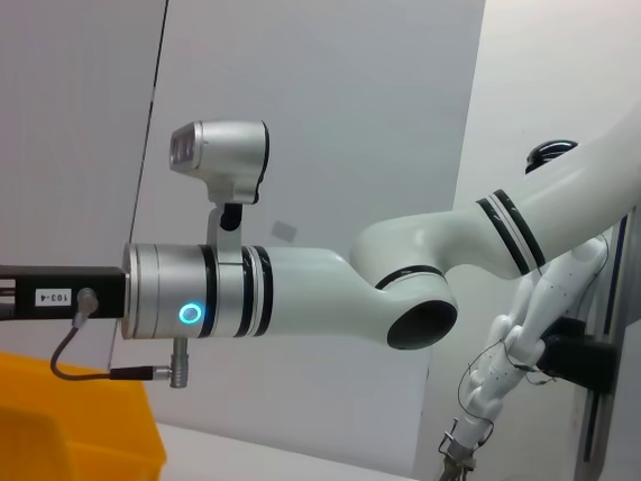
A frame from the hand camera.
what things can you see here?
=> two white robot arms, a yellow-orange bin, a cable, a wall
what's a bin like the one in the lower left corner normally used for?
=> it's normally used for holding or sorting items.
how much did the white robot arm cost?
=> i can't tell what it cost from a photo.
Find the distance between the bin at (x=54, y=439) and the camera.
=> 0.43 m
